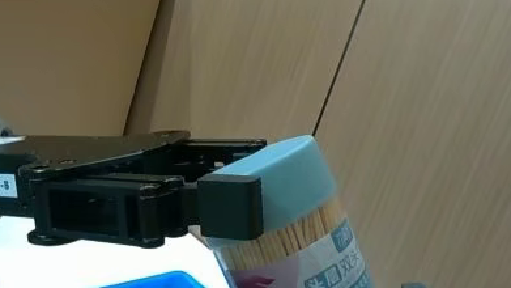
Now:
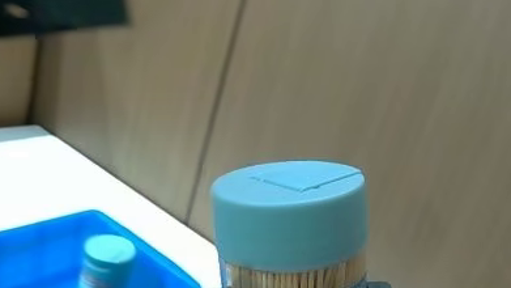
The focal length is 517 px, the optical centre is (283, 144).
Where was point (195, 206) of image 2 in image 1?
hidden
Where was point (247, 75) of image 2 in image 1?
[329, 155]
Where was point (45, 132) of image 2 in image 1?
hidden
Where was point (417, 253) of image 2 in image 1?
out of view
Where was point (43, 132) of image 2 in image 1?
hidden
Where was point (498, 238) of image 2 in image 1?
out of view
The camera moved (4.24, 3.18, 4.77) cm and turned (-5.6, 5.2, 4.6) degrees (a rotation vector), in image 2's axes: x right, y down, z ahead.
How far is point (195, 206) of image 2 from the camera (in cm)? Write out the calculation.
Match in image 1: hidden, so can't triangulate
Depth by eye ~ 72.0 cm
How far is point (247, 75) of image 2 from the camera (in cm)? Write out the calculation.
Match in image 1: (329, 155)
Lens distortion: small
With the camera's turn undone = (329, 155) rotated by (5.6, -5.2, -4.6) degrees = (281, 103)
Disparity in x = 281 - 247 = 34 px
Pixels from centre = 281 - 283 = -2 px
Depth = (focal length * move right - pixels from centre * move ahead) / disparity = (517 * 4.24 - (-2) * 4.77) / 34 = (2192.08 - (-9.54)) / 34 = 2201.62 / 34 = 64.8 cm
